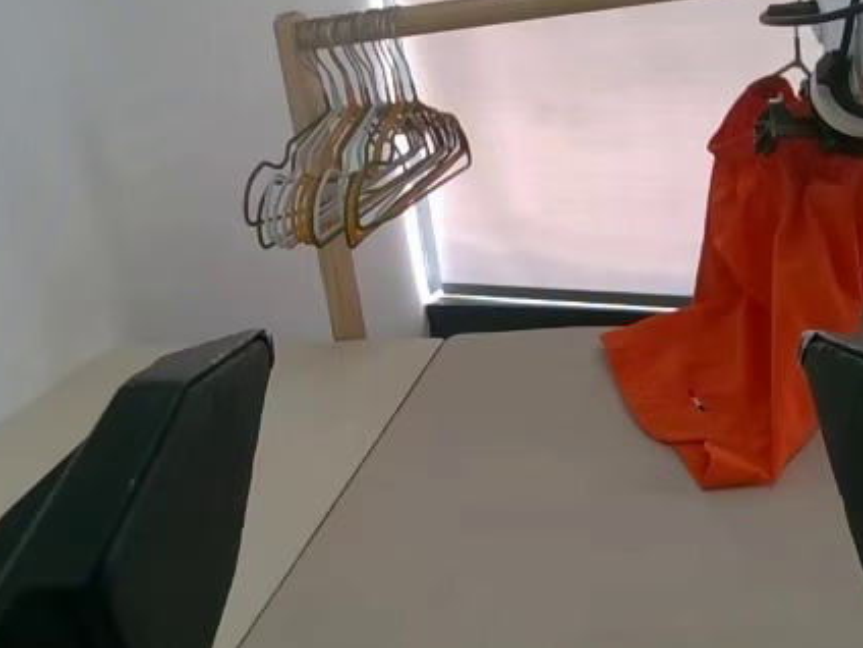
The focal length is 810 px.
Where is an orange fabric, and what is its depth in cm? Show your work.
Location: (800, 223)
Opposite edges: (673, 446), (834, 155)
Span in the image = sqrt((834 - 673)^2 + (446 - 155)^2) = 333 px
Real span: about 23.4 cm
Distance from the camera = focal length * real span / span in the image = 810 * 23.4 / 333 = 56.9 cm
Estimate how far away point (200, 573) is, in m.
0.079
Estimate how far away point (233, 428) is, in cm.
9.0
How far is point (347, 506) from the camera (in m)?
0.539
